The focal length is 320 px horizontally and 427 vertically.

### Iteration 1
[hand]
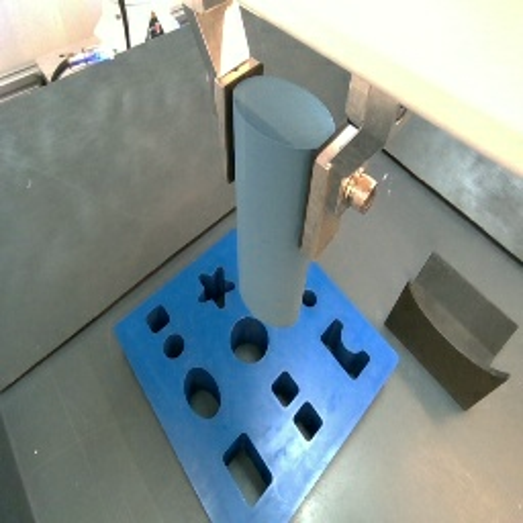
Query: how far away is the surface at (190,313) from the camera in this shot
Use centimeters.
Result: 36.8 cm.
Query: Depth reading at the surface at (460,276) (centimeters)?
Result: 42.7 cm.
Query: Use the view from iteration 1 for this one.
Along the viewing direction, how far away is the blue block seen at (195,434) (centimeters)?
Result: 30.7 cm.

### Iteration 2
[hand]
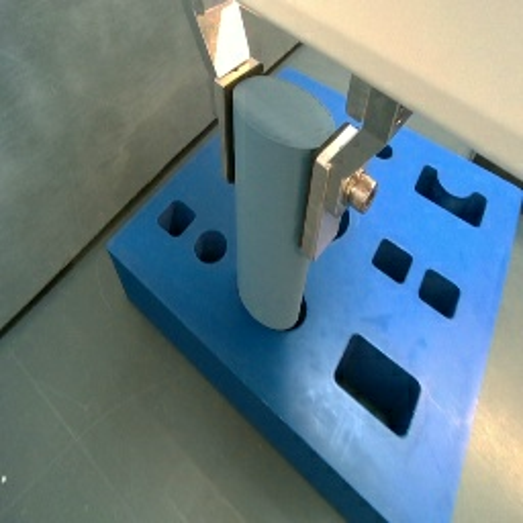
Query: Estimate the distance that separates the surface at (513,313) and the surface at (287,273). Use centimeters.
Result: 22.0 cm.
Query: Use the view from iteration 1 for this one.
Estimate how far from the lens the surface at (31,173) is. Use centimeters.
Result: 36.1 cm.
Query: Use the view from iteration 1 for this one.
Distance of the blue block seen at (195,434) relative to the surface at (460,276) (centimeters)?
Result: 37.2 cm.
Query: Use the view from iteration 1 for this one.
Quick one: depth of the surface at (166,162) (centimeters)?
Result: 44.3 cm.
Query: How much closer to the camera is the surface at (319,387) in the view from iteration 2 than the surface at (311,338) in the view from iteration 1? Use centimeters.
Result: 18.4 cm.
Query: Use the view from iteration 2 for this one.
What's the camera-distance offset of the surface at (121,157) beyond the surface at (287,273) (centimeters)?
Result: 13.6 cm.
